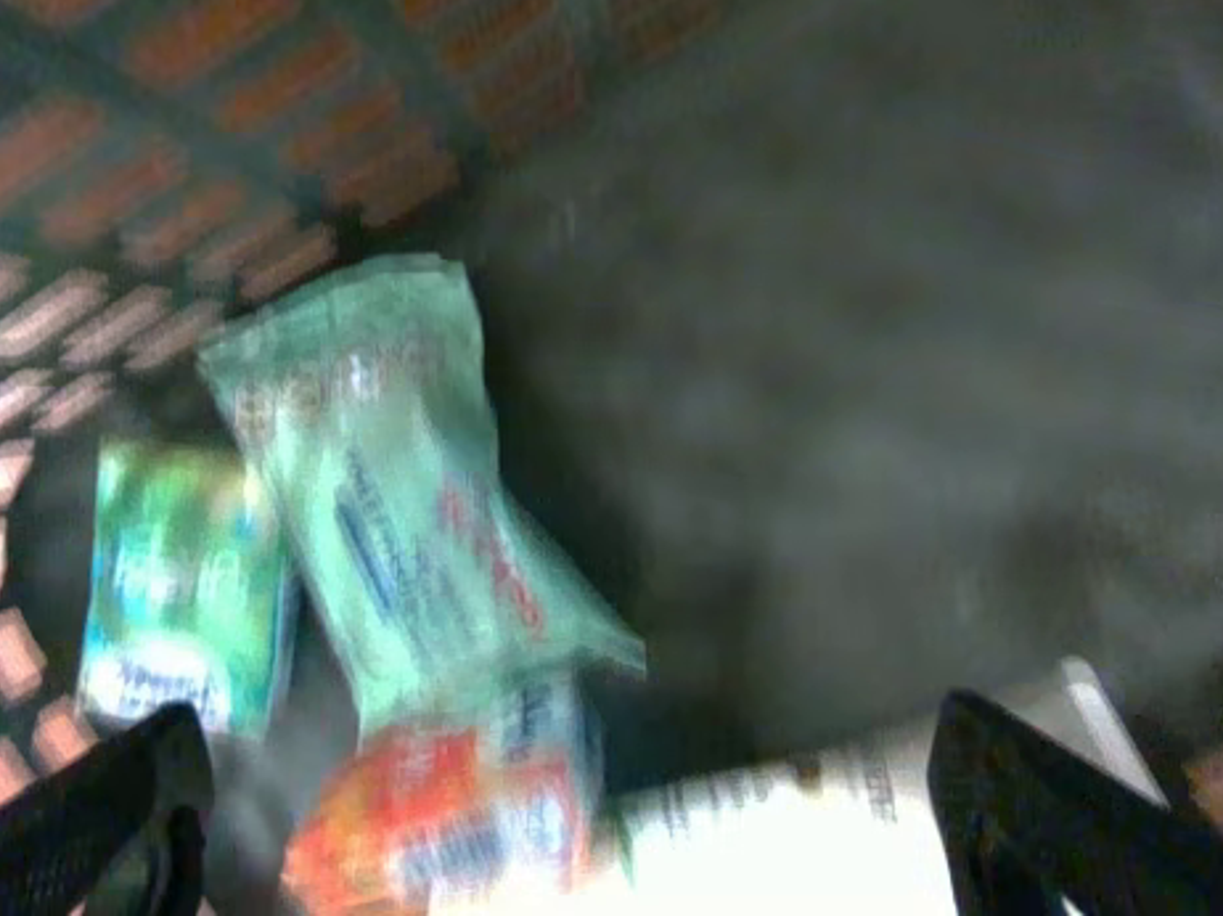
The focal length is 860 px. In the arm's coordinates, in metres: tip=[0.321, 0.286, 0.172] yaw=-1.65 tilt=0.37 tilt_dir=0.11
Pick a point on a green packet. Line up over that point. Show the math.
Green packet: pixel (459, 607)
Where the gripper would land: (611, 520)
Offset right in the image: about -0.034 m
Offset up in the image: about -0.015 m
Image right, in the arm's axes = (cos(yaw), sin(yaw)) = (cos(-1.65), sin(-1.65)) = (-0.079, -0.997)
Image up, in the arm's axes = (-sin(yaw), cos(yaw)) = (0.997, -0.079)
Move = offset right * image right + offset up * image up = -0.034 * (-0.079, -0.997) + (-0.015) * (0.997, -0.079) = (-0.012, 0.035) m
Goal = tip + move = (0.321, 0.286) + (-0.012, 0.035) = (0.309, 0.321) m
Distance to move = sqrt((-0.012)^2 + 0.035^2) = 0.037 m
Lined up before moving (within 0.02 m)? 0.037 >= 0.02, so no
